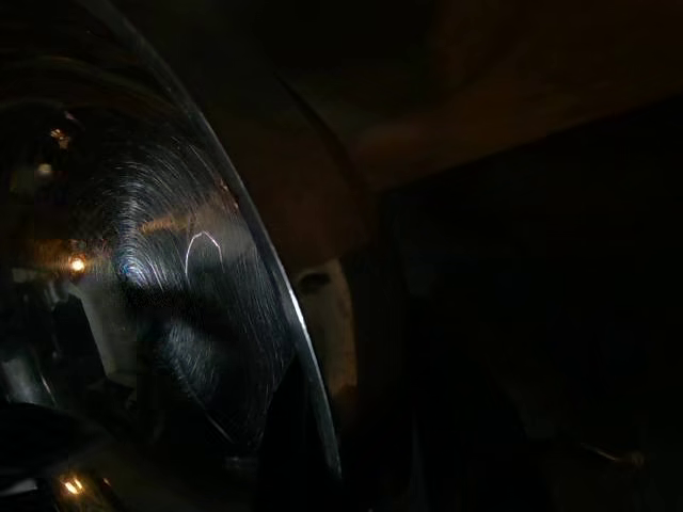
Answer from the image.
Looking through the camera, pixel (196, 289) is about 14.0 centimeters away.
The distance separating pixel (118, 99) and pixel (160, 384) is roughly 9.9 centimeters.
Relative to the camera, pixel (118, 99) sits at a depth of 11.9 centimeters.
